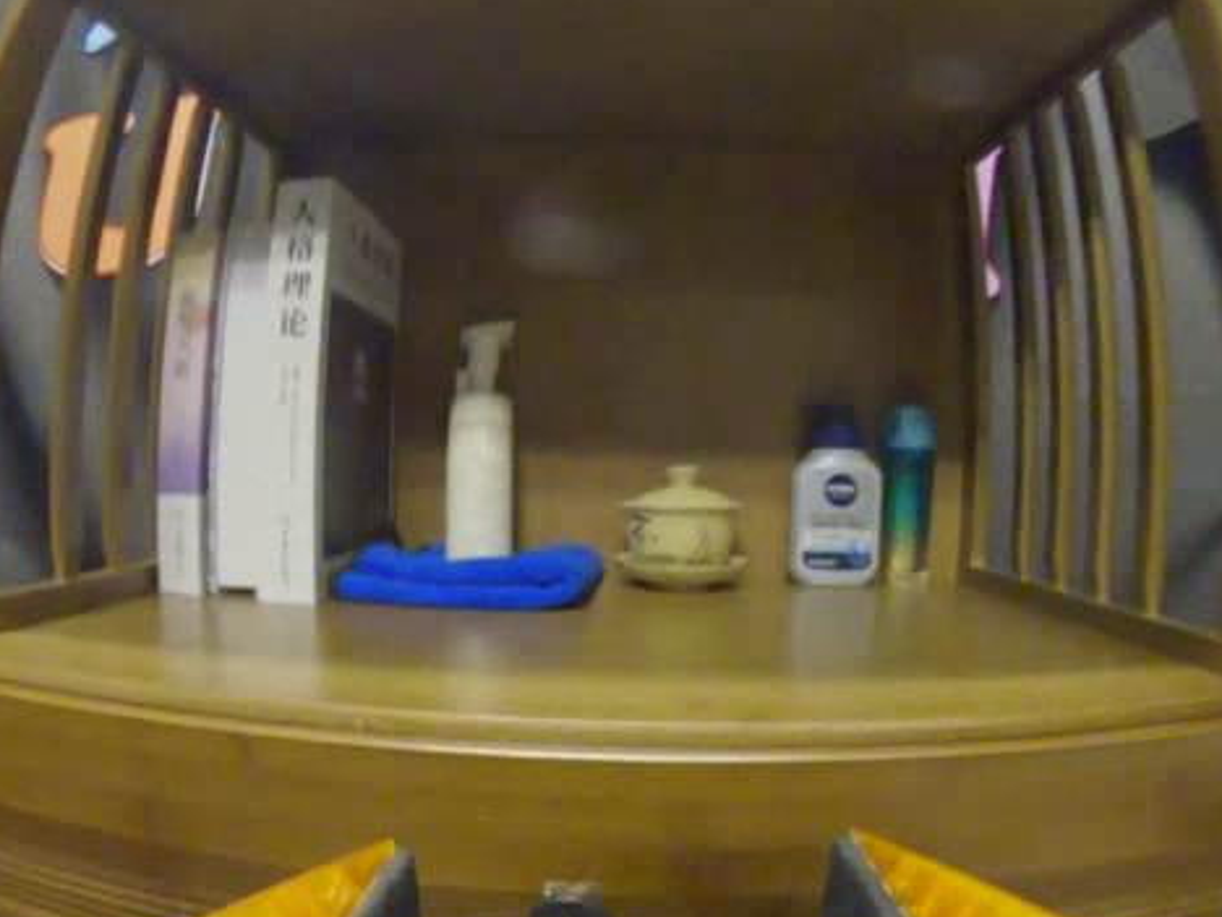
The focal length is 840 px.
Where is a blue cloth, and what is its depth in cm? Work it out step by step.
Position in the image: (411, 578)
Edge pixels: (338, 577), (599, 577)
Size in the image = 599 − 338 = 261 px
Actual size ≈ 14.4 cm
Depth = focal length × actual size ÷ size in the image = 840 × 14.4 ÷ 261 = 46.3 cm
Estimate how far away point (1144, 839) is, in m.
0.240
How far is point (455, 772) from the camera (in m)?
0.244
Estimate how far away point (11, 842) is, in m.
0.246
